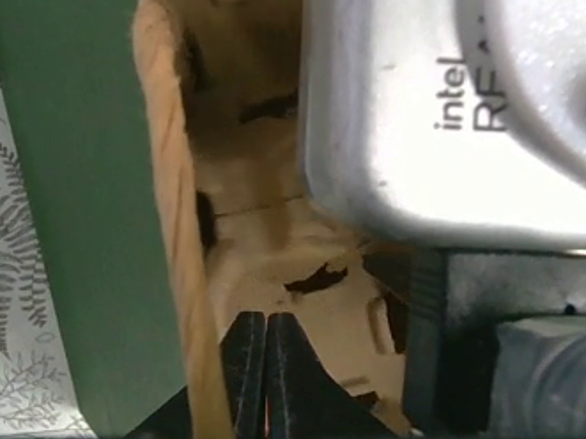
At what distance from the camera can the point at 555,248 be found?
0.220 feet

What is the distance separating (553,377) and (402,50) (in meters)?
0.030

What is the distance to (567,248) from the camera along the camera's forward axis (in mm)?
67

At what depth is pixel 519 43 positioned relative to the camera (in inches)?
2.26

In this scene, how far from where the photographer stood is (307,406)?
94 mm

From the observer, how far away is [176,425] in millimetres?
88

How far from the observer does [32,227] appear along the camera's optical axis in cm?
38.3

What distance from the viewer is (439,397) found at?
0.074 meters

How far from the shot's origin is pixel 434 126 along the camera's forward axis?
0.061m

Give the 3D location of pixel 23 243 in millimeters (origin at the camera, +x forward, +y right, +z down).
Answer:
(382, -136, 12)

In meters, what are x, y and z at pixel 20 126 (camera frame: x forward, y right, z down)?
(0.345, -0.124, -0.042)

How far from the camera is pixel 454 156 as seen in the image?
6.2 centimetres

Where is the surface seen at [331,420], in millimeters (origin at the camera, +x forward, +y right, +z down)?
(90, 5, 24)
